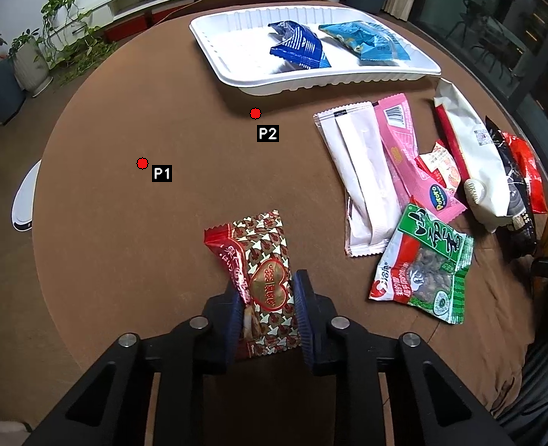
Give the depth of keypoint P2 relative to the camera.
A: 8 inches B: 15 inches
A: 8 inches
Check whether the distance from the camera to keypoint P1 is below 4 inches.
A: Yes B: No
B: No
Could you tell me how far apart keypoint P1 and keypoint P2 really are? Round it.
4 inches.
